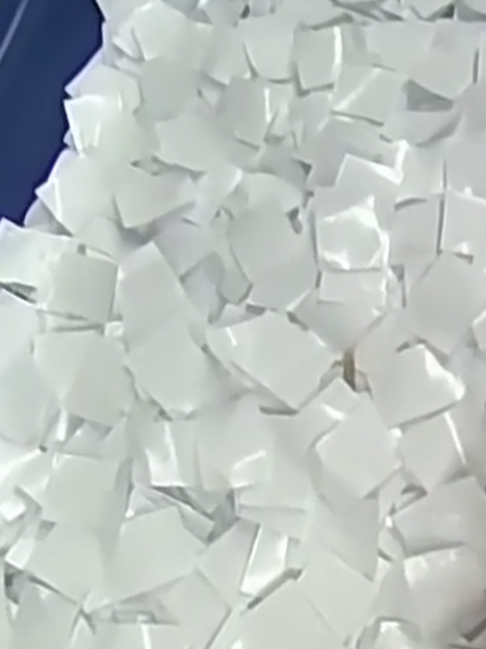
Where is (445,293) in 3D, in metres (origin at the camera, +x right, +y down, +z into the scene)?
(0.045, -0.007, 0.209)

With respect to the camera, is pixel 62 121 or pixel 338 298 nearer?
pixel 338 298

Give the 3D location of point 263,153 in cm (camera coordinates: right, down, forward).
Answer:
(0.5, -4.4, 24.2)

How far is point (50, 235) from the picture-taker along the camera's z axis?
0.787 ft

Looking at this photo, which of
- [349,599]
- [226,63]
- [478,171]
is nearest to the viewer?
[349,599]

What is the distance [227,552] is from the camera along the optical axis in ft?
0.697

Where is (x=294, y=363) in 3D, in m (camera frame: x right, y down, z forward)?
(0.012, 0.009, 0.213)

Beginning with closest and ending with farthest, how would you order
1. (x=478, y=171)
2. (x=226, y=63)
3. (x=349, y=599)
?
1. (x=349, y=599)
2. (x=478, y=171)
3. (x=226, y=63)

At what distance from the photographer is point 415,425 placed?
0.204 metres

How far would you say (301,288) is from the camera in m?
0.217

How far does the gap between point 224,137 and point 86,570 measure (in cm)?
10.9

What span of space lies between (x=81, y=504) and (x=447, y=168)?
11.6 cm

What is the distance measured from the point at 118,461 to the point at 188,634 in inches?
1.57

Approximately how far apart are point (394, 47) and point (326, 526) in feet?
0.414

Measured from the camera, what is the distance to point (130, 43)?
0.847 feet

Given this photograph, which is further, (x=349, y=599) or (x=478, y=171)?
(x=478, y=171)

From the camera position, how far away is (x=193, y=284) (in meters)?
0.233

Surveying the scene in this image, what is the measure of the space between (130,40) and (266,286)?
88mm

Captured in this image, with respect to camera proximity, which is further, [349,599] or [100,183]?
[100,183]

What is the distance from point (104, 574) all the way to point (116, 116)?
0.115 m

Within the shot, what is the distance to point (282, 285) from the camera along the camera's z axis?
0.716ft

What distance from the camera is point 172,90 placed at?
9.93 inches

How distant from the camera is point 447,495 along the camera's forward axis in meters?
0.197
